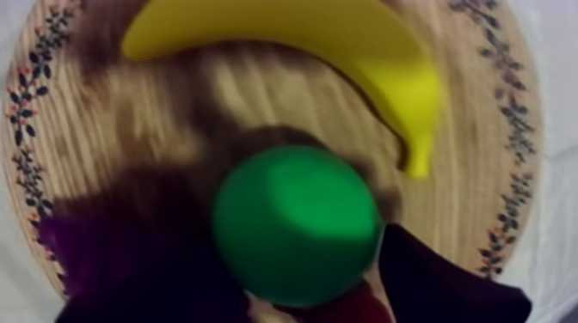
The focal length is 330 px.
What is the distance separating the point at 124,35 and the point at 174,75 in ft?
0.111

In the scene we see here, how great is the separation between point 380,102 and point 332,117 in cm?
3.0

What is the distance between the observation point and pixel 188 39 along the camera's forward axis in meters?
0.124

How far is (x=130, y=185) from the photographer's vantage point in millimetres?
163

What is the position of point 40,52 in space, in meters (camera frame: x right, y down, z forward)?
(-0.131, -0.059, 0.132)

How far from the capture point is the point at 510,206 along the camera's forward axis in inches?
6.92

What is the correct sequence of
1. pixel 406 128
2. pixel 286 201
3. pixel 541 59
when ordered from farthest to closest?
pixel 541 59
pixel 406 128
pixel 286 201

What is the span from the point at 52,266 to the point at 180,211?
100 millimetres

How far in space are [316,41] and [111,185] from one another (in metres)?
0.128

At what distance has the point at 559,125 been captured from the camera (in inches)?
7.03

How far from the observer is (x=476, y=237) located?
183 millimetres

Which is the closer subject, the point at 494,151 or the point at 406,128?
the point at 406,128

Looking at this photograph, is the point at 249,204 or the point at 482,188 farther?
the point at 482,188

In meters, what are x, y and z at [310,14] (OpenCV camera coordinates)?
(0.008, -0.056, 0.115)

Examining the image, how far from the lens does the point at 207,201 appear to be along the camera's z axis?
169 mm

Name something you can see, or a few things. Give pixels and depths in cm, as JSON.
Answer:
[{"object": "pear", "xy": [297, 224], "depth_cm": 11.5}]

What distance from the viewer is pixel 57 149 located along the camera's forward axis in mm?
149

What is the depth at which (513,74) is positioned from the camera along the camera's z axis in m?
0.154
